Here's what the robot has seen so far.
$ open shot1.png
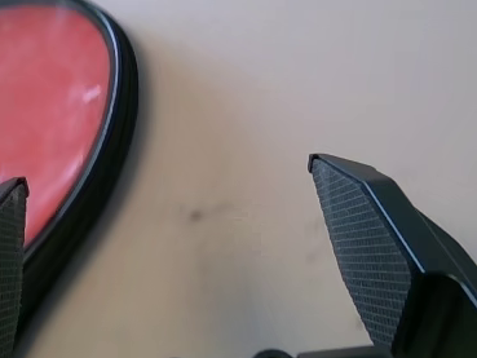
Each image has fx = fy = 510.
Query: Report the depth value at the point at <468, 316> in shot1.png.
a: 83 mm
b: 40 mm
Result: a
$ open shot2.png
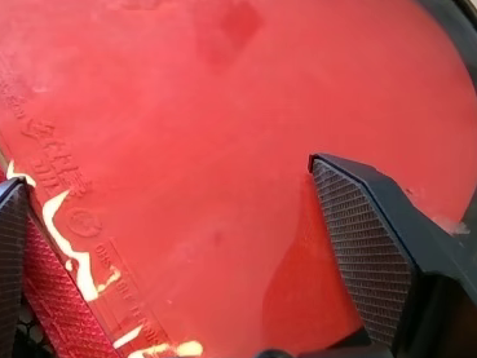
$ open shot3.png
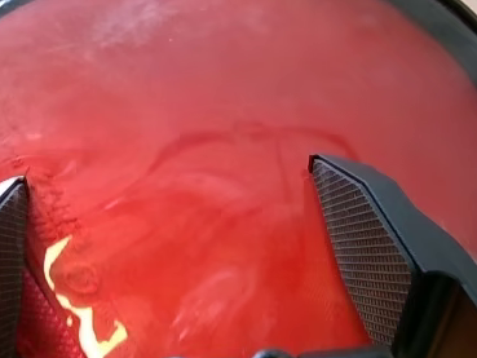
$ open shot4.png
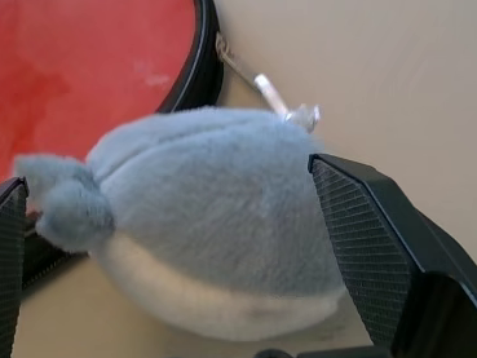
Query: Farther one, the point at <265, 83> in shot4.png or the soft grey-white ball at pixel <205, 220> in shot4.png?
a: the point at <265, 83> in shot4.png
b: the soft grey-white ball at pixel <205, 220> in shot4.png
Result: a
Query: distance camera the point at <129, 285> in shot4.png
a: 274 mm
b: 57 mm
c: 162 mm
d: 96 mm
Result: c
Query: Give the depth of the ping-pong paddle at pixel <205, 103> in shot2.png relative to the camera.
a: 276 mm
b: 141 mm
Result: b
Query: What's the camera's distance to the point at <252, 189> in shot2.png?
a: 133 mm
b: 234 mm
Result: a
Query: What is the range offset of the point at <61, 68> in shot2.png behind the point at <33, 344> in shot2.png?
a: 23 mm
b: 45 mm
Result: a
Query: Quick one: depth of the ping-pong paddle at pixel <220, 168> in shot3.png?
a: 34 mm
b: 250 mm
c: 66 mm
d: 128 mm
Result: d
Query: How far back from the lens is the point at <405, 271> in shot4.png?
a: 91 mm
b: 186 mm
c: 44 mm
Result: a
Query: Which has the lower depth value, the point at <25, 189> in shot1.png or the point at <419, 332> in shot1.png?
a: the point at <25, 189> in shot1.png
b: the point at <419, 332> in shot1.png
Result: b
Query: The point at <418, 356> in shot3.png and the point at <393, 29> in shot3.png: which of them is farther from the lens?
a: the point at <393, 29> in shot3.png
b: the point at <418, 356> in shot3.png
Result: a
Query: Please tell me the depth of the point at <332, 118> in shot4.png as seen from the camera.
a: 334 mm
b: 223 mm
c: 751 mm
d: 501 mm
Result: b
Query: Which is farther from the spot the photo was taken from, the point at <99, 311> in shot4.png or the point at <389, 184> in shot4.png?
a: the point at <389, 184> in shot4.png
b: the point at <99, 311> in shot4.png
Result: b
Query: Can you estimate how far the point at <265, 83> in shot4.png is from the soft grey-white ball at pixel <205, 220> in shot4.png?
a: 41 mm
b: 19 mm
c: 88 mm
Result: c
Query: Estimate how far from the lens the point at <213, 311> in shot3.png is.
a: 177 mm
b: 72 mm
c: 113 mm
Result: c
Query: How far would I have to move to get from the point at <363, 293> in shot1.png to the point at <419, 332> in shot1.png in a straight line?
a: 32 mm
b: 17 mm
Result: b
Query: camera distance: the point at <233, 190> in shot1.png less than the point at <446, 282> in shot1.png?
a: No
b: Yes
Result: a
